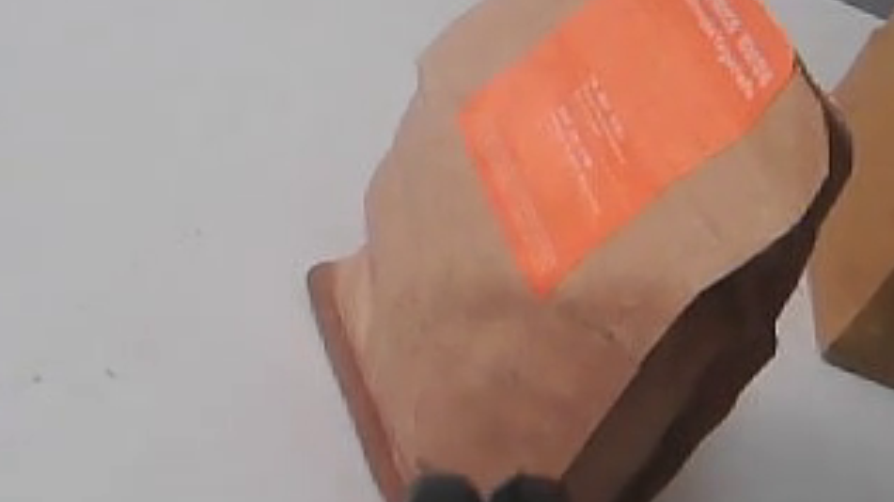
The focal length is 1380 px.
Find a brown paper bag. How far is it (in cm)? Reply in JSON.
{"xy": [613, 173], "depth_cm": 33.5}
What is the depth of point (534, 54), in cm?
36.8
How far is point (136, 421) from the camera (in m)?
0.383
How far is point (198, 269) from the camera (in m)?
0.434
